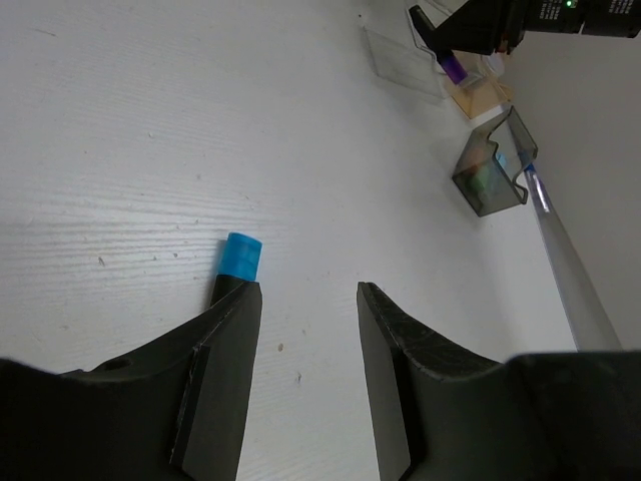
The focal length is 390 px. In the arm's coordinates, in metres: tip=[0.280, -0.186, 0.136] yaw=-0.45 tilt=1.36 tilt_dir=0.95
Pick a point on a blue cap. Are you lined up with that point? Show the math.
Blue cap: pixel (241, 255)
Spot straight below the gripper: (182, 339)
Error right in the image ≈ 0.026 m
Error up in the image ≈ 0.057 m
Image right, in the arm's axes = (cos(yaw), sin(yaw)) = (cos(-0.45), sin(-0.45)) = (0.900, -0.435)
Image up, in the arm's axes = (-sin(yaw), cos(yaw)) = (0.435, 0.900)
Move = error right * image right + error up * image up = 0.026 * (0.900, -0.435) + 0.057 * (0.435, 0.900) = (0.048, 0.040) m
Target = tip + move = (0.280, -0.186) + (0.048, 0.040) = (0.328, -0.146) m
Distance to move = sqrt(0.048^2 + 0.040^2) = 0.062 m
Lined up (within 0.02 m)? 0.062 >= 0.02, so no
